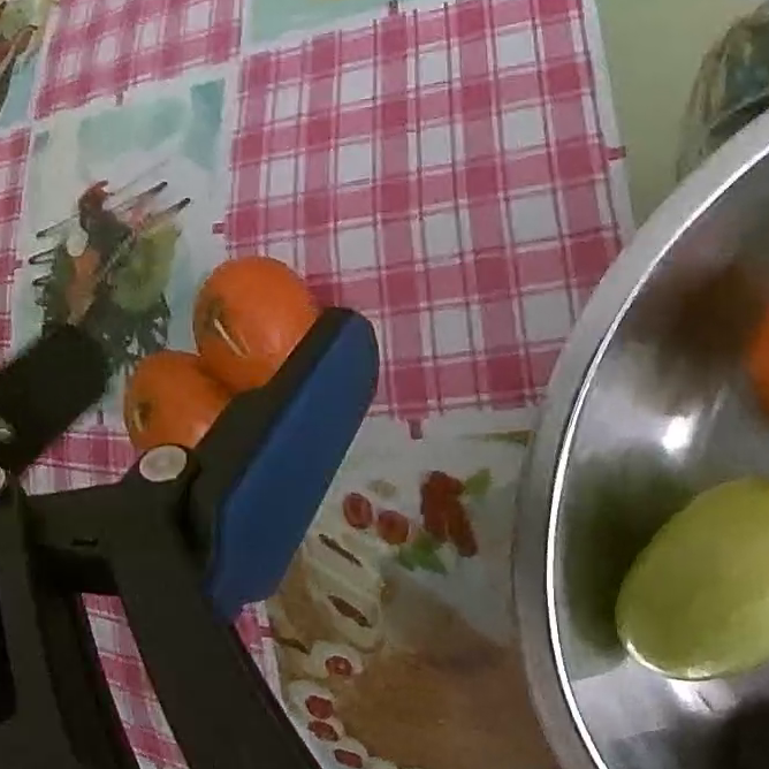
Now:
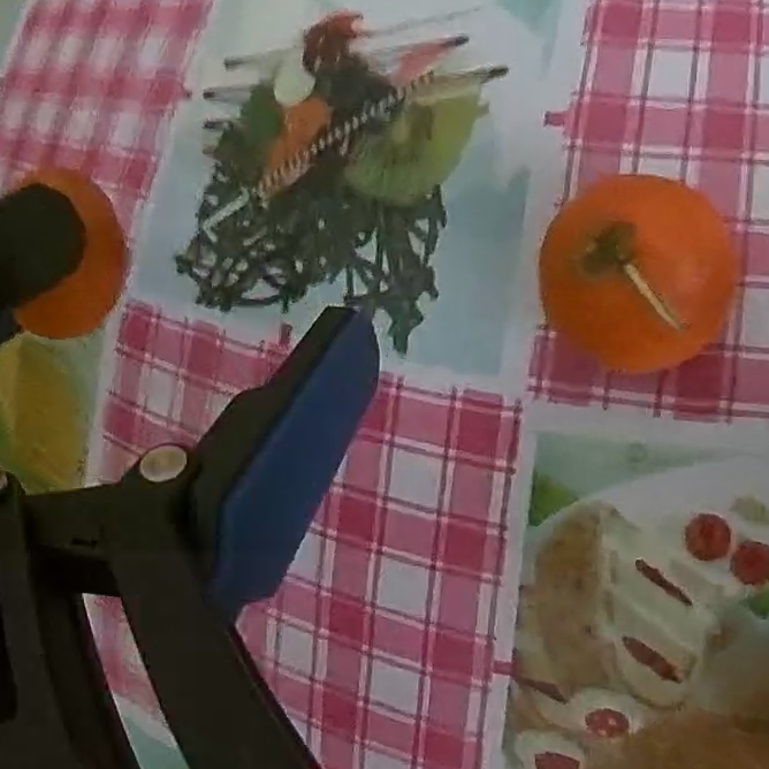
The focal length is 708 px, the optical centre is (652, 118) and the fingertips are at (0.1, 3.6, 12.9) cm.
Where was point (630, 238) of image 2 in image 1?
[220, 304]
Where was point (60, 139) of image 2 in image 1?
out of view
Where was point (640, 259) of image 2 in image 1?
[225, 316]
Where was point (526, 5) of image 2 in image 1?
[197, 149]
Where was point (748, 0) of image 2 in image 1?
[330, 106]
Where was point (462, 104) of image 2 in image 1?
[167, 232]
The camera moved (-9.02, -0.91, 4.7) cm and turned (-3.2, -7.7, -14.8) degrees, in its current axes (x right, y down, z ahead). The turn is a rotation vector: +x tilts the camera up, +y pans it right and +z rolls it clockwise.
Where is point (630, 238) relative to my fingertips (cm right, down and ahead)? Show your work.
Match in image 1: (220, 304)
Lens distortion: too large to triangulate
Depth by eye: about 11.7 cm
Right of the camera = (x - centre x) * depth / focal length = (630 - 652) * 11.7 / 708 = -0.4 cm
Down from the camera = (y - centre y) * depth / focal length = (238 - 118) * 11.7 / 708 = 2.0 cm
Offset = (right, down, depth) - fingertips = (-0.4, 2.0, 11.7) - (0.1, 3.6, 12.9) = (-0.5, -1.6, -1.2) cm
Between the fingers? no
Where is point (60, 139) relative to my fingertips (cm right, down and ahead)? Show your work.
Match in image 1: out of view, so can't triangulate
Depth by eye: about 17.8 cm
Right of the camera: about -20.2 cm
Down from the camera: about 0.7 cm
Offset = (right, down, depth) - fingertips = (-20.2, 0.7, 17.8) - (0.1, 3.6, 12.9) = (-20.3, -2.9, 4.9) cm
Between the fingers? no
